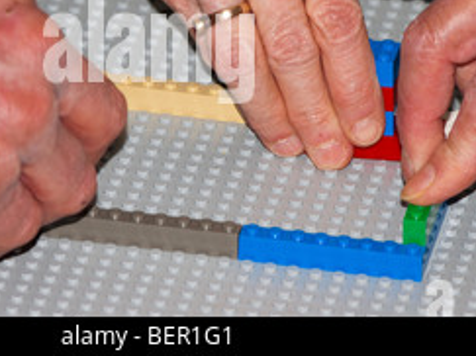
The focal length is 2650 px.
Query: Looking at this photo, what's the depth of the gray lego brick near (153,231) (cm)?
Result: 84.6 centimeters
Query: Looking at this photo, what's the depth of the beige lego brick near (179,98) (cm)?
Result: 89.9 centimeters
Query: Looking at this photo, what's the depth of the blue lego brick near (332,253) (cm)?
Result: 83.8 centimeters
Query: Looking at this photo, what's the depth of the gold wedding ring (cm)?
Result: 86.3 centimeters
